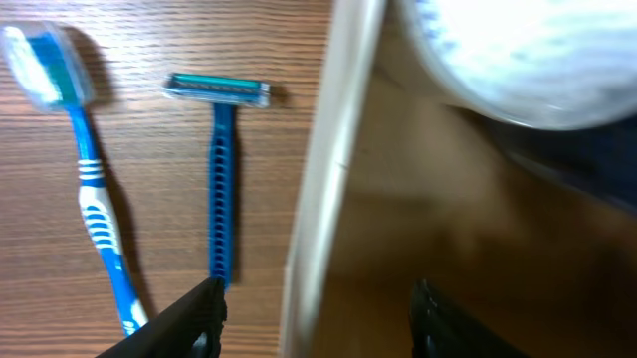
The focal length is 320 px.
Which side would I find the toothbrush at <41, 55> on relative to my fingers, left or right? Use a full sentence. From the hand's current position, the toothbrush at <41, 55> is to the left.
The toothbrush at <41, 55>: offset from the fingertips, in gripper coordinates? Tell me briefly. Move 112 mm left, 61 mm up and 68 mm forward.
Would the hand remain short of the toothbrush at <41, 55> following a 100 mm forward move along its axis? No
